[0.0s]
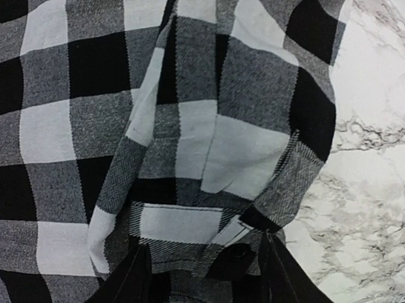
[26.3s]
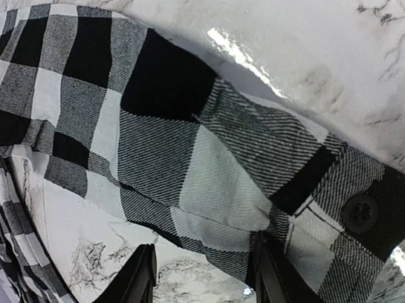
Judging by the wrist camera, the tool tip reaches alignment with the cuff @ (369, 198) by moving up.
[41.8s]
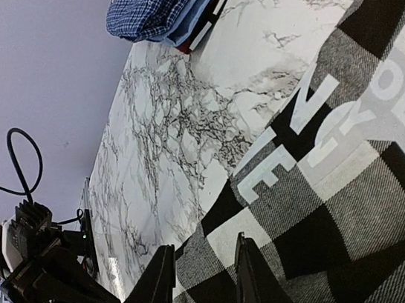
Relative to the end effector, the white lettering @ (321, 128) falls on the right.
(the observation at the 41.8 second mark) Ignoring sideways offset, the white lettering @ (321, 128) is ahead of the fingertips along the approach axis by 4 cm.
